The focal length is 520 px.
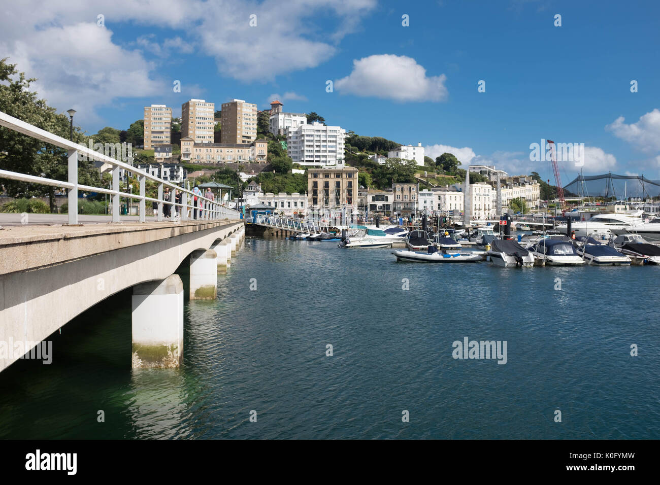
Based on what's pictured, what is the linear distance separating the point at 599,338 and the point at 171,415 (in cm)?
1901

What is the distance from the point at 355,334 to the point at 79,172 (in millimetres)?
24777

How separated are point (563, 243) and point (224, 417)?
169 feet

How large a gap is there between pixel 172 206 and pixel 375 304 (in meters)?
17.4

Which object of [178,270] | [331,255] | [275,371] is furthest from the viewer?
[331,255]

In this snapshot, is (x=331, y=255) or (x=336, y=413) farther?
(x=331, y=255)

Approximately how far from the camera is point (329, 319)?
26.2 metres

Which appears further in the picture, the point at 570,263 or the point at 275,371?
the point at 570,263

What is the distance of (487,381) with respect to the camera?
16.9 metres

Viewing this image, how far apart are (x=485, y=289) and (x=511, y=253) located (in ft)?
57.0

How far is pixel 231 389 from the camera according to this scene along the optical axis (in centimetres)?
1534

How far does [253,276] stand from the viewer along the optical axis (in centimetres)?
4253

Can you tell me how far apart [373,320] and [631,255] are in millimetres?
45089

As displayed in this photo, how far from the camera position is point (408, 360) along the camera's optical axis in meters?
19.0

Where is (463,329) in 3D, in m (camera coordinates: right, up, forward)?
(6.27, -4.09, 24.53)

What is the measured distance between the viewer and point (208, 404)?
14109 millimetres

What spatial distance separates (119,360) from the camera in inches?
686

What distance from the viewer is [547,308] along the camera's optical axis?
30562 mm

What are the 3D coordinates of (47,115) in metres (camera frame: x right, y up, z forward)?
(-19.18, 8.63, 35.41)

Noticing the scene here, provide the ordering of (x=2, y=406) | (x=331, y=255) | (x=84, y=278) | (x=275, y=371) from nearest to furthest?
(x=84, y=278)
(x=2, y=406)
(x=275, y=371)
(x=331, y=255)

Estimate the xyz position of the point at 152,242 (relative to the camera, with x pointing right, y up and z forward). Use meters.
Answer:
(-4.57, -0.01, 13.43)

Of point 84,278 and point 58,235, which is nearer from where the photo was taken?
point 58,235

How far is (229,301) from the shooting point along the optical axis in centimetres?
2986
